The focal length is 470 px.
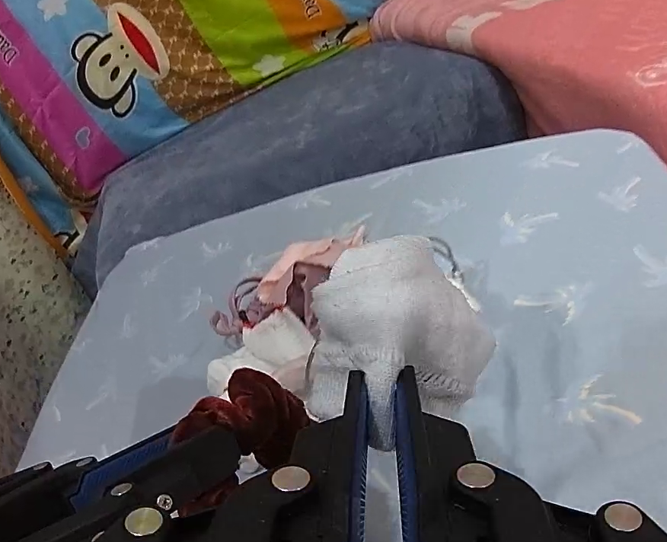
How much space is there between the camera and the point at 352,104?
28.43 inches

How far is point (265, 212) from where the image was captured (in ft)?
1.75

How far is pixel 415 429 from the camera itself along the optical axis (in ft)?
0.30

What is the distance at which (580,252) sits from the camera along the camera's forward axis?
319mm

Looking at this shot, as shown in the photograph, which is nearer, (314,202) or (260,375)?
(260,375)

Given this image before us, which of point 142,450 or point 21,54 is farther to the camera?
point 21,54

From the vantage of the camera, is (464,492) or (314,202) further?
(314,202)

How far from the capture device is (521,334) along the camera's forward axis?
0.29 m

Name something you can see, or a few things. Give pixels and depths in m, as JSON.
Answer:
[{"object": "white sock", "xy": [402, 326], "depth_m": 0.120}]

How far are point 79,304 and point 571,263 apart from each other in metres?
0.92

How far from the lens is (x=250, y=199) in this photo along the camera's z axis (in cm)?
64.2

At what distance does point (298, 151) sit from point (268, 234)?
213mm

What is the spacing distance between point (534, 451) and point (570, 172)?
271 mm

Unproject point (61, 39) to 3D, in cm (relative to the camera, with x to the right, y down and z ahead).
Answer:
(-52.2, -42.7, 70.0)

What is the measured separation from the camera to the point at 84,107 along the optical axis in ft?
2.61

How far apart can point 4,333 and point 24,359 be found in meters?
0.06

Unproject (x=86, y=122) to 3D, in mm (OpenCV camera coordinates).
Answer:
(-496, -291, 812)

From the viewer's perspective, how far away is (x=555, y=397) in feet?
0.81
